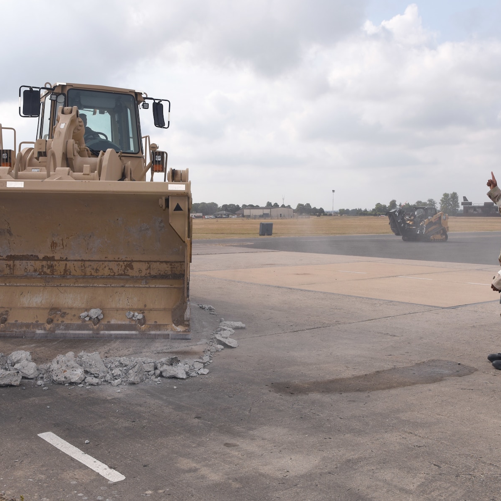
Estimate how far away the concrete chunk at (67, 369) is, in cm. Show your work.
Edges: (49, 370), (83, 370)
Real size ≈ 30.4 cm
Apparent size = 83 − 49 = 34 px
Focal length ≈ 580 px
Depth = focal length × real size ÷ apparent size = 580 × 30.4 ÷ 34 = 518.6 cm
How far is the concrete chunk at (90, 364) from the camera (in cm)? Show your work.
Edges: (83, 351), (99, 377)
Real size ≈ 27.7 cm
Apparent size = √((99 − 83)² + (377 − 351)²) = 31 px
Depth = focal length × real size ÷ apparent size = 580 × 27.7 ÷ 31 = 518.3 cm
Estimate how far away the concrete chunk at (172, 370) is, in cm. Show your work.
Edges: (160, 371), (185, 371)
Real size ≈ 22.3 cm
Apparent size = 185 − 160 = 25 px
Depth = focal length × real size ÷ apparent size = 580 × 22.3 ÷ 25 = 517.4 cm
